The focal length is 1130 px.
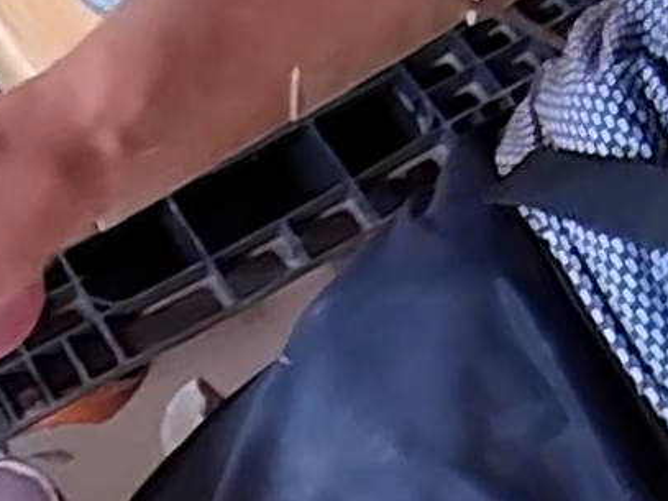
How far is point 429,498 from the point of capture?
0.450 m

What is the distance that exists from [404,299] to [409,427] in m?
0.053

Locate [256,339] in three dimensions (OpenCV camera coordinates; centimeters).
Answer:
(-7.3, 8.4, 107.1)

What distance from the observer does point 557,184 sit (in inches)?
18.37

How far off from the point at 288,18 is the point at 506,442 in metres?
0.190

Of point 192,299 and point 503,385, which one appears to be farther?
point 192,299

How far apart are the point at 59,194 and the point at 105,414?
723 millimetres

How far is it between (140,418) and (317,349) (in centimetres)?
59.5

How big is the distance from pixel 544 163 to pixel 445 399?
11.2 centimetres

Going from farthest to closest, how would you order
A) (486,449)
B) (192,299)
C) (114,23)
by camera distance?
(192,299), (486,449), (114,23)

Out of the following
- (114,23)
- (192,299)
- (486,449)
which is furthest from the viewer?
(192,299)

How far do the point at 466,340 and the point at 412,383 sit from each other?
0.028 meters

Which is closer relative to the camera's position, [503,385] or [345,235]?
[503,385]

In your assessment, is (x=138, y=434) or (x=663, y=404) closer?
(x=663, y=404)

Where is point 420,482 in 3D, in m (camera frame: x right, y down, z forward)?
(0.035, 0.092, 0.449)

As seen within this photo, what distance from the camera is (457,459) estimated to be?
0.451 m

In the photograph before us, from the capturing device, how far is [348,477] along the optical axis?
0.458 metres

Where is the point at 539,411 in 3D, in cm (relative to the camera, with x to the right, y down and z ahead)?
(8.3, 6.5, 45.9)

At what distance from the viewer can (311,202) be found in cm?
98.0

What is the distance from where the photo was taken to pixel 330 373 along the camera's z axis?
47.0 centimetres

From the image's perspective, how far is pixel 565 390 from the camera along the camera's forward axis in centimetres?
44.9

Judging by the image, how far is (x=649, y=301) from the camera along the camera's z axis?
45.9 centimetres

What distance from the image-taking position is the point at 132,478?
1026 mm
